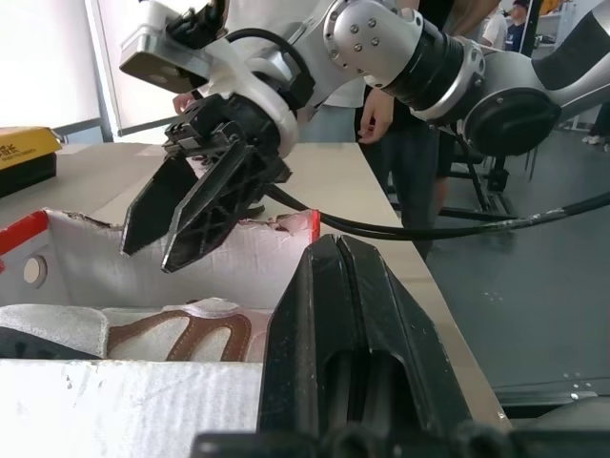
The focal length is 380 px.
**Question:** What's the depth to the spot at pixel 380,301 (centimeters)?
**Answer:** 6.8 cm

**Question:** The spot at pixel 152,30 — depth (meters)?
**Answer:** 0.175 m

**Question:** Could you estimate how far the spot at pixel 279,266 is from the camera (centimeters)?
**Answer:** 25.9 cm

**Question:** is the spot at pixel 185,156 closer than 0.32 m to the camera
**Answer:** yes

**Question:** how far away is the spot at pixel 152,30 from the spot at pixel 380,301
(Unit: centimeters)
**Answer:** 17.4 cm

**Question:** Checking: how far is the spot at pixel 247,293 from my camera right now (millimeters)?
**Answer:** 271 mm

